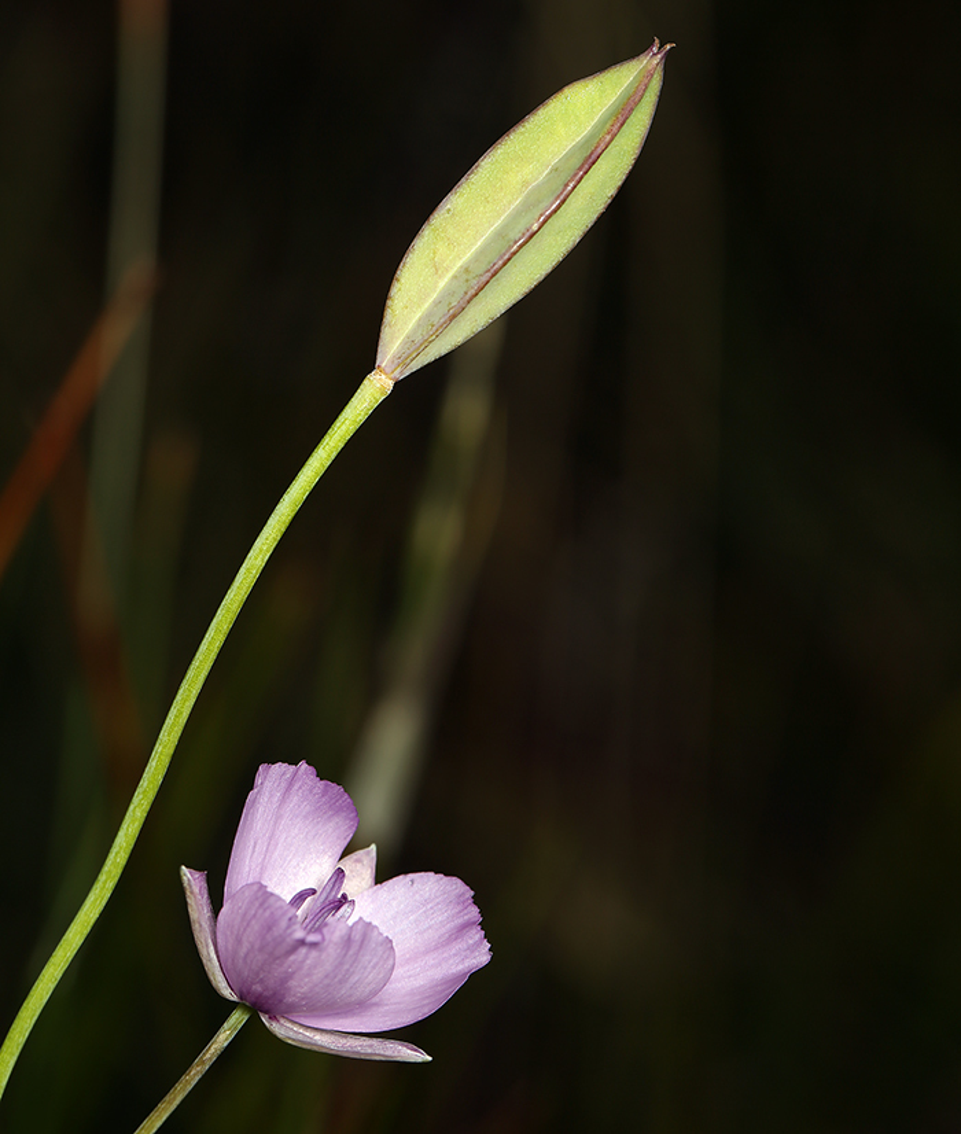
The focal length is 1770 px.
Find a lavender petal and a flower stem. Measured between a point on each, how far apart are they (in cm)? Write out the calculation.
Lavender petal: pixel (419, 952), depth ≈ 11.7 cm
Flower stem: pixel (195, 1071), depth ≈ 10.0 cm
Gap in the image plane ≈ 1.2 cm
Depth gap = 11.7 - 10.0 = 1.7 cm
Distance = √(gap in the image plane² + depth gap²) = √(1.2² + 1.7²) = 2.1 cm
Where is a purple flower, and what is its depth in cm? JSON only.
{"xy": [328, 926], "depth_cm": 11.1}
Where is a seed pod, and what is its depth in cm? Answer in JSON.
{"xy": [518, 213], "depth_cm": 10.1}
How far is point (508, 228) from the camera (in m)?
0.101
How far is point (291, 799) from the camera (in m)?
0.117
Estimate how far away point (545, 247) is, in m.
0.101
